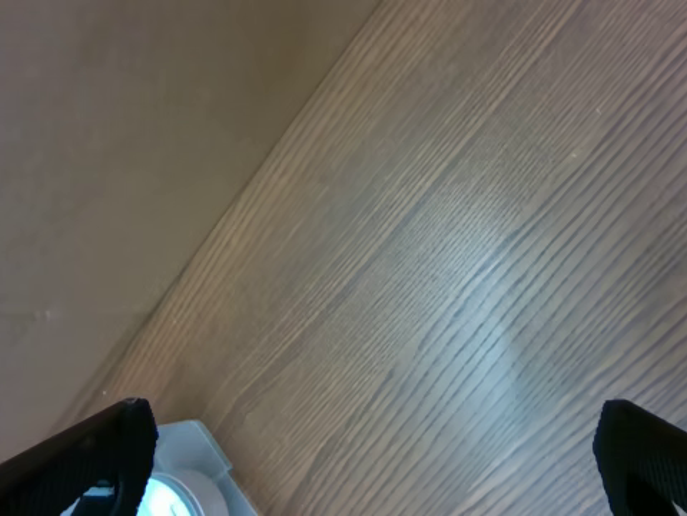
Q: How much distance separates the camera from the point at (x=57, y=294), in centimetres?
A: 44.1 centimetres
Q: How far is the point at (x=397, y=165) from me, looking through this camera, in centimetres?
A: 45.2 centimetres
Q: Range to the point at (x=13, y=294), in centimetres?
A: 40.5 centimetres
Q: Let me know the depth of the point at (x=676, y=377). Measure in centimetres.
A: 34.1 centimetres
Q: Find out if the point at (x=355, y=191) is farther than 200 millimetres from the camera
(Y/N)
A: Y
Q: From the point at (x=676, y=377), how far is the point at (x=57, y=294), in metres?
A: 0.531 metres
